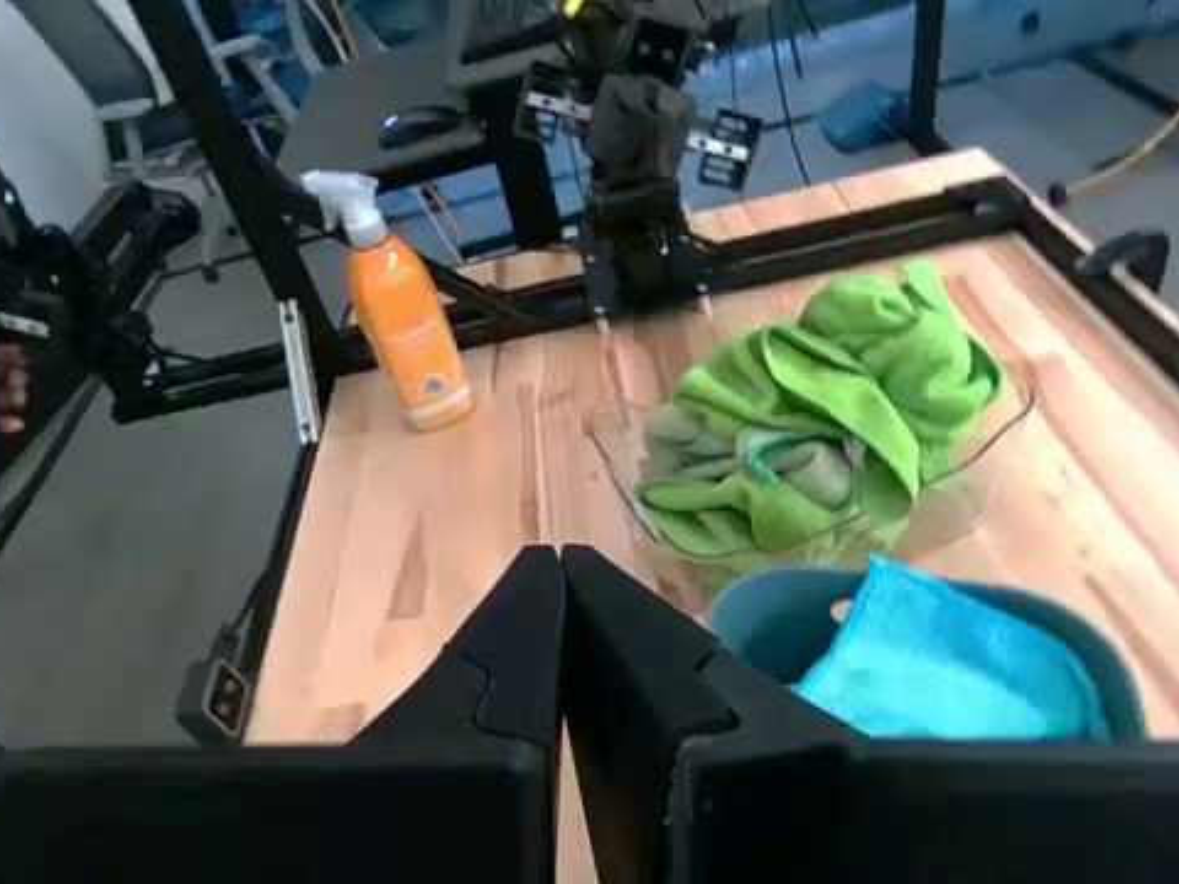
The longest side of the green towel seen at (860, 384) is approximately 24 cm.
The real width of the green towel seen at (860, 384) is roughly 14 cm.
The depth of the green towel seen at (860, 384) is 49 cm.
